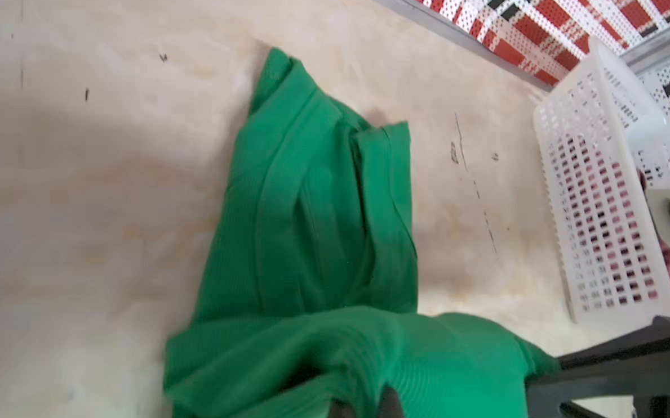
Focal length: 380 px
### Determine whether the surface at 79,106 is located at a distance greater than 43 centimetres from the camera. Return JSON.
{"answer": false}

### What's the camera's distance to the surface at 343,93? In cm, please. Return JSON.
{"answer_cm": 30.9}

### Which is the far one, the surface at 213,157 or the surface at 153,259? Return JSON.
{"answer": "surface at 213,157"}

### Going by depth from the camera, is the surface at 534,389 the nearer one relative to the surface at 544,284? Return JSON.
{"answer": true}

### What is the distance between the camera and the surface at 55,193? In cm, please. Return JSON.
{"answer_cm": 18.2}

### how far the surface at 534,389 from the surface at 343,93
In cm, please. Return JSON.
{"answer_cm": 23.2}

